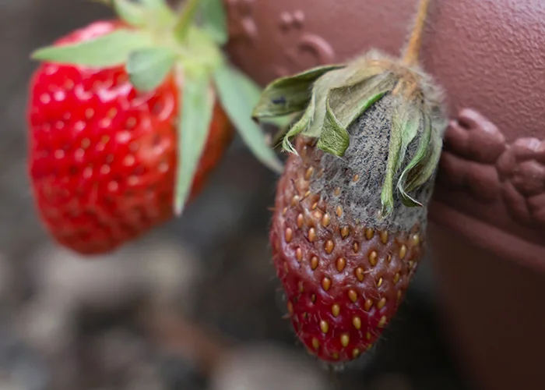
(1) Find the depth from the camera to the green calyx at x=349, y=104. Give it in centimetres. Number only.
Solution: 13.3
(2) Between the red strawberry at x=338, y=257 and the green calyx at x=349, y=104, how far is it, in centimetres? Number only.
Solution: 2.1
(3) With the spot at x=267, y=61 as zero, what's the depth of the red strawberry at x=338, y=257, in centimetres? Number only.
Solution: -3.1
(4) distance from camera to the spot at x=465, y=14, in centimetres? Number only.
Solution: 13.9
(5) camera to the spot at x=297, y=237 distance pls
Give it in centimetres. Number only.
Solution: 13.4
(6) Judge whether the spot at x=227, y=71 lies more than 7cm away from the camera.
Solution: Yes.
